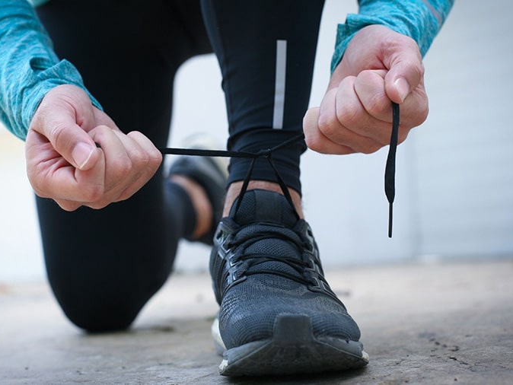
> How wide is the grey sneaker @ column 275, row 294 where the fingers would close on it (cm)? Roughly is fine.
~9 centimetres
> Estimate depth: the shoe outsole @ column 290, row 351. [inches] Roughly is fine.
~26 inches
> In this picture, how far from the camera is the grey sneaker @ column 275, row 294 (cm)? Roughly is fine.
~72 centimetres
